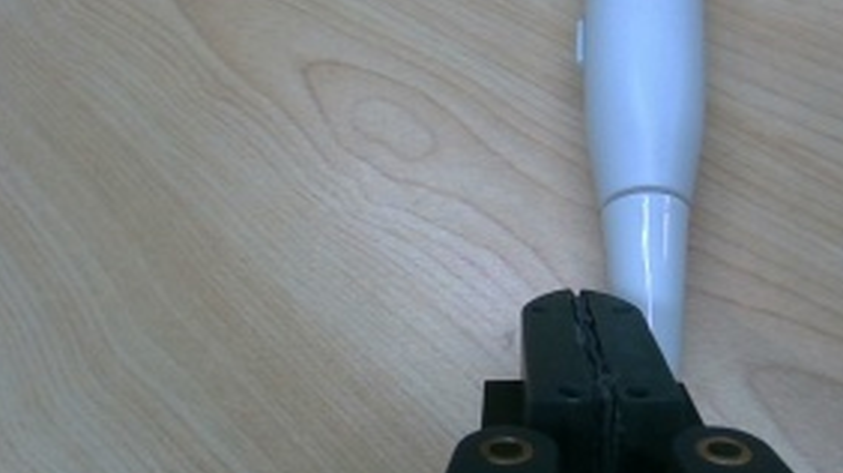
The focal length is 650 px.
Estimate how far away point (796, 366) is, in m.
0.118
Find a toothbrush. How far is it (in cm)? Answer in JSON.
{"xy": [641, 34], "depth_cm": 12.7}
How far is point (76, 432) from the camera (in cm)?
13.4
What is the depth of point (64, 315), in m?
0.145
